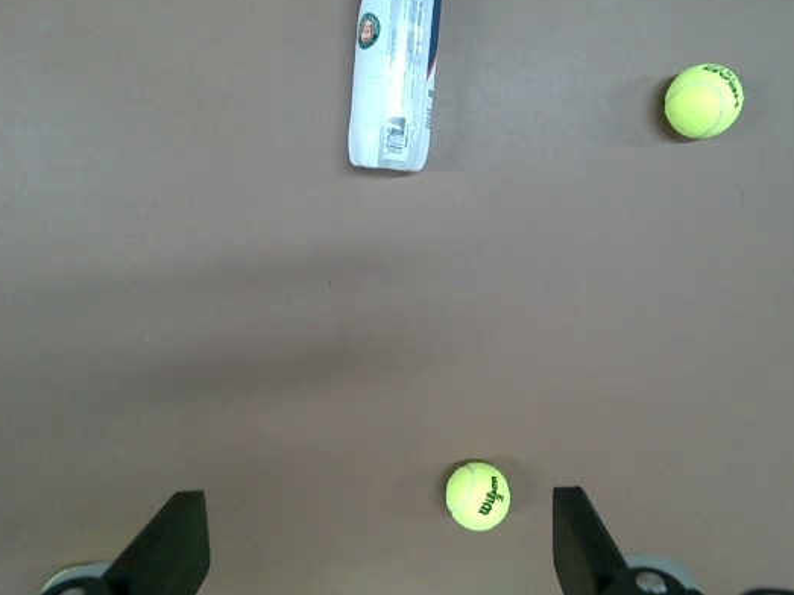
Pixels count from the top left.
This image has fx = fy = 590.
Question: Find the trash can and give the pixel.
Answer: I can't tell, because I don't see any trash can.

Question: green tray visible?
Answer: No.

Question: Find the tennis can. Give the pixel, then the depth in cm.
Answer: column 397, row 43, 50.7 centimeters

